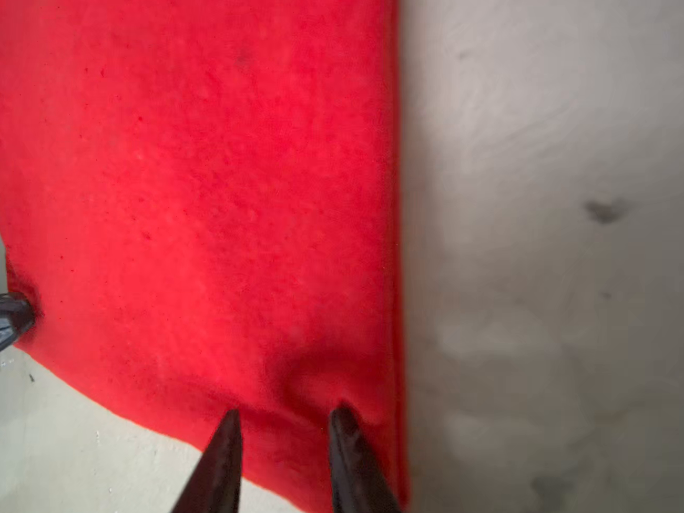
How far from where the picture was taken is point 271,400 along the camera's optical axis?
110 millimetres

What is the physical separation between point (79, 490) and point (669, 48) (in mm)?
277

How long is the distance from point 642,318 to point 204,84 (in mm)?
114

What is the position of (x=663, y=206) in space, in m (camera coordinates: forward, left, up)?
(0.073, -0.057, 0.009)

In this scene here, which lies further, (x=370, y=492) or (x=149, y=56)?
(x=149, y=56)

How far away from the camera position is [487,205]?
85 mm

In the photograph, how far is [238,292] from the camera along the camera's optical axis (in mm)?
106

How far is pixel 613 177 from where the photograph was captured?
7.6 cm

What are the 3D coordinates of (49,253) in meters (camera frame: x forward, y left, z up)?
(0.159, 0.149, 0.001)

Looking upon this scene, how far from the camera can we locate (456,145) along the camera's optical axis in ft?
0.279

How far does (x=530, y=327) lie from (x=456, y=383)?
21mm

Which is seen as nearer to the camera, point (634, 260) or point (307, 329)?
point (634, 260)

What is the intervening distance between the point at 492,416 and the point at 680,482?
30 mm

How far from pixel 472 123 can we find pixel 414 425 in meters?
0.071

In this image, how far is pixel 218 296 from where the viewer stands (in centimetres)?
10.8

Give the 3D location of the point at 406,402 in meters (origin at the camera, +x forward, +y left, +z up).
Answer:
(0.098, -0.015, -0.035)

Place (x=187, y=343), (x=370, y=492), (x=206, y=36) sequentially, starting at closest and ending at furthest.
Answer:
(x=370, y=492) < (x=206, y=36) < (x=187, y=343)

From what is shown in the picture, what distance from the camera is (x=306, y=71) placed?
0.085 meters

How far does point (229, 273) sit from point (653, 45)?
0.104 metres

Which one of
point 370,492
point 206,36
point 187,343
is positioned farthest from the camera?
point 187,343

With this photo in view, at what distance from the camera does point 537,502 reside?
0.287 feet

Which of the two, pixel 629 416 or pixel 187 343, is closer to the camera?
pixel 629 416

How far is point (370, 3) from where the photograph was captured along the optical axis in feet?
0.263
